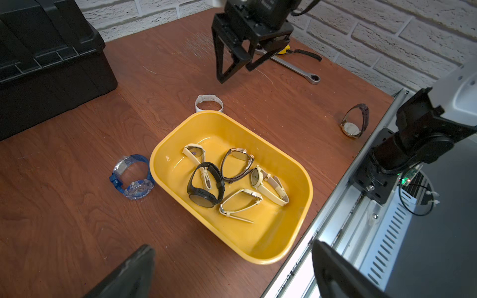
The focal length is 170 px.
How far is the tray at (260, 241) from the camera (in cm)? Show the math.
True span ~ 24.3 cm
Opposite edges: (174, 129), (297, 233)
Apparent span = sqrt((297 - 174)**2 + (233 - 129)**2) = 161 px
Distance = focal length * true span / apparent span = 170 * 24.3 / 161 = 25.7 cm
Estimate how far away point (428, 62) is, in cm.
45.1
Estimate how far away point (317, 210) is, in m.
0.309
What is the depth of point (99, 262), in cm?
24.3
